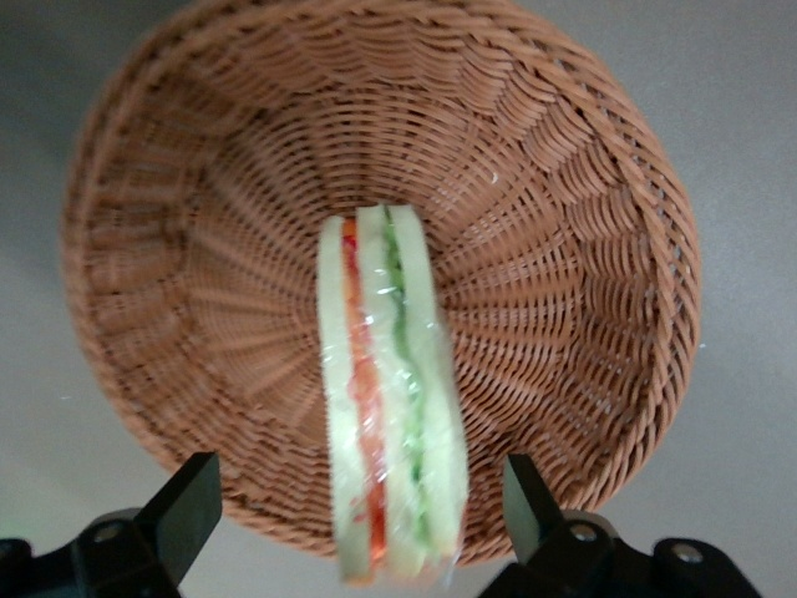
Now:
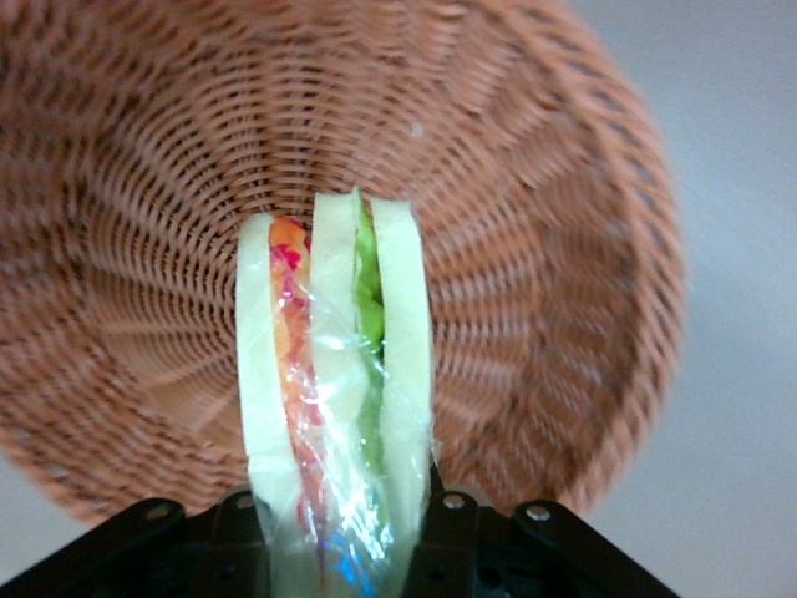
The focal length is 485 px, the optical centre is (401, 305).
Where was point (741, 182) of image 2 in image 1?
[761, 265]
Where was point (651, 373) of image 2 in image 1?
[655, 413]
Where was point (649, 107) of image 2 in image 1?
[692, 190]
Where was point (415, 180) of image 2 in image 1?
[483, 217]
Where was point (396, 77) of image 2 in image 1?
[485, 132]
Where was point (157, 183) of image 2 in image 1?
[267, 183]
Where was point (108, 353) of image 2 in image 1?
[191, 314]
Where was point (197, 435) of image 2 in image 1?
[251, 397]
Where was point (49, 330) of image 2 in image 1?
[150, 288]
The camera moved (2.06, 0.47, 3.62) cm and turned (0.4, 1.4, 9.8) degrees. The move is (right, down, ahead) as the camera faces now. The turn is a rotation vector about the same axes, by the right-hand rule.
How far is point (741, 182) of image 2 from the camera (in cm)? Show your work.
In image 1: (761, 265)
Lens distortion: small
Corrected for the turn = (761, 265) rotated by (-0.4, -1.4, -9.8) degrees = (731, 210)
Disparity in y = 210 − 182 = 28 px
Pixels from centre = 210 − 305 = -95 px
Depth = (focal length × move down − pixels from centre × move ahead) ÷ disparity = (485 × 0.47 − (-95) × 3.62) ÷ 28 = (227.95 − (-343.9)) ÷ 28 = 571.85 ÷ 28 = 20.4 cm
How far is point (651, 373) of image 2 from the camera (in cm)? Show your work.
In image 1: (655, 413)
Lens distortion: small
Corrected for the turn = (655, 413) rotated by (-0.4, -1.4, -9.8) degrees = (655, 372)
Disparity in x = 655 − 651 = 4 px, too small to triangulate
Depth by eye ≈ 17.8 cm
